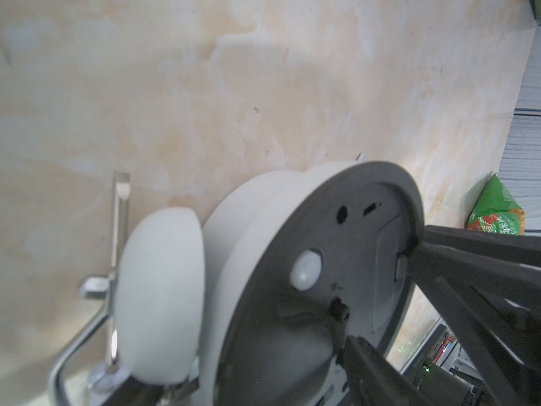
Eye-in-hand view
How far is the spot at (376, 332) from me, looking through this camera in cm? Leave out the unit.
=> 12
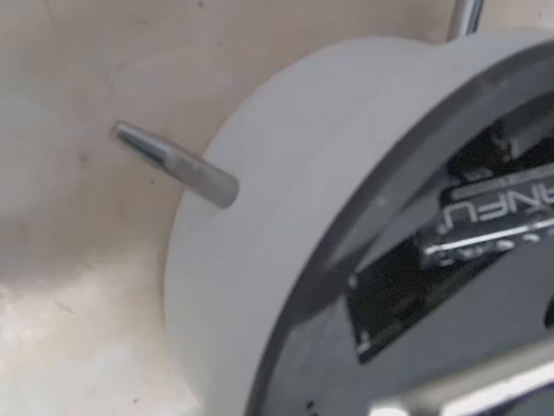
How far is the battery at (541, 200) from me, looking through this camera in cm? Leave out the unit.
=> 9
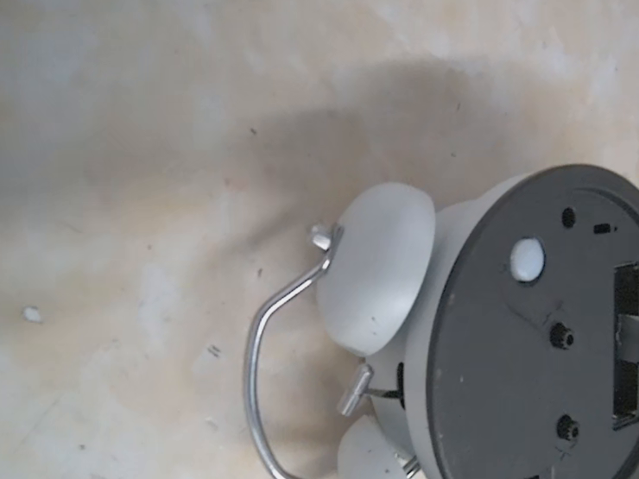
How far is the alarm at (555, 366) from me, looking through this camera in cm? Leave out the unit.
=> 17
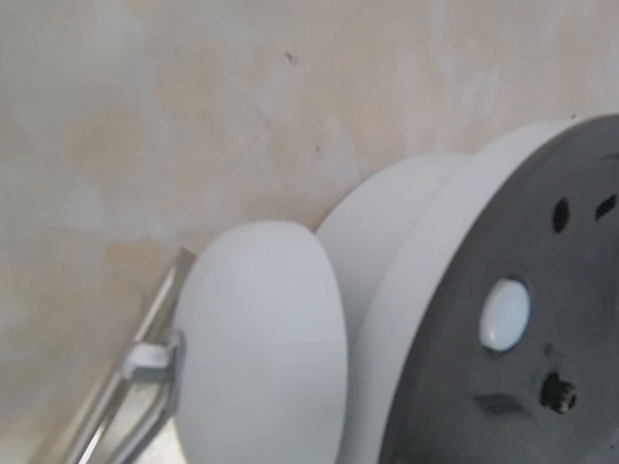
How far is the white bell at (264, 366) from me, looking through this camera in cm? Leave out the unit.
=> 7
